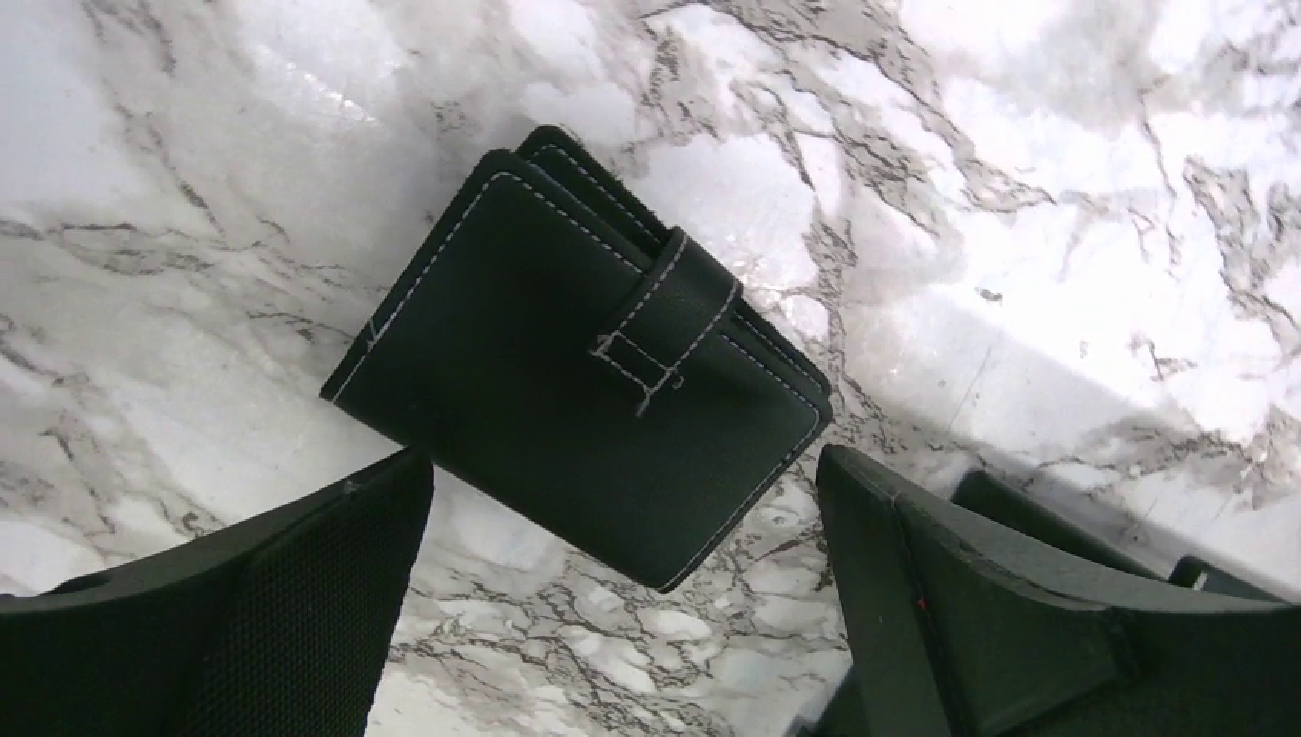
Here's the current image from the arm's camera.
[request] Please check if the card holder at column 566, row 356's width goes beyond 8 inches.
[reply] No
